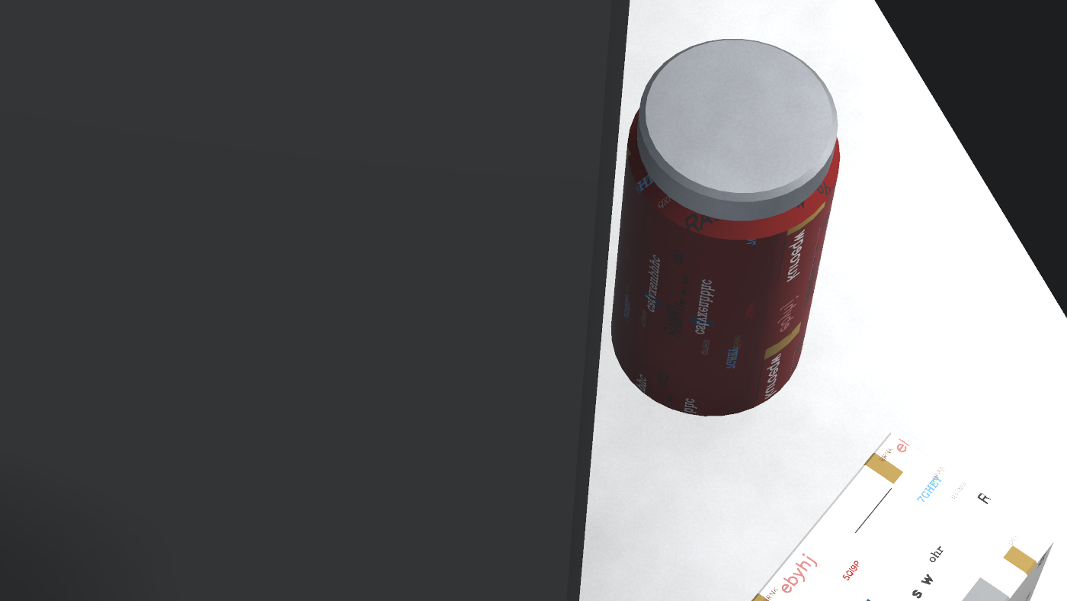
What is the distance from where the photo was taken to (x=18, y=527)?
2.331ft

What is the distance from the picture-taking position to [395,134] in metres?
0.553

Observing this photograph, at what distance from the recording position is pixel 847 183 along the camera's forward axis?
105.7 cm

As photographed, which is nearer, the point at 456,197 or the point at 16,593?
the point at 456,197

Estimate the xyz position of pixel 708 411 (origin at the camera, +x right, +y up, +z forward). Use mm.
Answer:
(62, -39, 994)

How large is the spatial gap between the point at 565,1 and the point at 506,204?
0.226 feet

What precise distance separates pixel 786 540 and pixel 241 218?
1.428ft

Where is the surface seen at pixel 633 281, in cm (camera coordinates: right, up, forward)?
(3.4, 0.6, 95.2)

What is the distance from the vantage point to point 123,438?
0.667 metres

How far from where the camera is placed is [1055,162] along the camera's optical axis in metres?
1.479

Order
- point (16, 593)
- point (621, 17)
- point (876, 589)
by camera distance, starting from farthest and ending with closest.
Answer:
1. point (876, 589)
2. point (16, 593)
3. point (621, 17)

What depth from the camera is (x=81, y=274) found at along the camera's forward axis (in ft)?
1.982

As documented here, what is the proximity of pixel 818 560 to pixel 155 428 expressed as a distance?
0.300 m

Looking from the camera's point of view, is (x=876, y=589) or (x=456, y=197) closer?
(x=456, y=197)

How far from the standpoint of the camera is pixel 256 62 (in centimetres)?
53.5

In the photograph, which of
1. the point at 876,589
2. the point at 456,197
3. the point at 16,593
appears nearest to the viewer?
the point at 456,197

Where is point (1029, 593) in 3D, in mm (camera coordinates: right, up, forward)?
(164, -97, 926)

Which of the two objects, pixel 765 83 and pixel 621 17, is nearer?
pixel 621 17

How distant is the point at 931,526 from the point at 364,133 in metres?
0.399

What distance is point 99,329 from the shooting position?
624mm

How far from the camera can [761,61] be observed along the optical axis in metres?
0.910

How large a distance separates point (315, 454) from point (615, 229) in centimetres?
38.9
